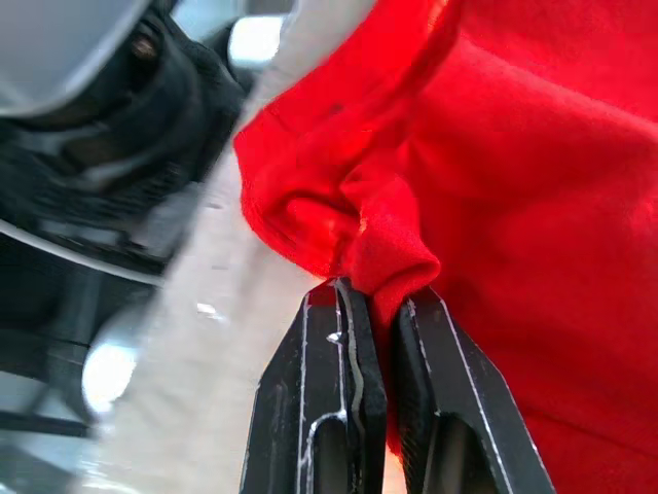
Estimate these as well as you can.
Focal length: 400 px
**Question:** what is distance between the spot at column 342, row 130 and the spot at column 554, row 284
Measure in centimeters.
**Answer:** 6.6 cm

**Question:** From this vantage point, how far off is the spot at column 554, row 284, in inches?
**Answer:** 3.4 in

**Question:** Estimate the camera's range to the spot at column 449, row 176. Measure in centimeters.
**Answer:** 10.0 cm

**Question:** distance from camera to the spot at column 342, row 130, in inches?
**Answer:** 4.5 in

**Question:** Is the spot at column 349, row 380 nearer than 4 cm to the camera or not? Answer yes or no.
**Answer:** No

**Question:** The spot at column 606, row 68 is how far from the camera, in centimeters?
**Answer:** 9.4 cm

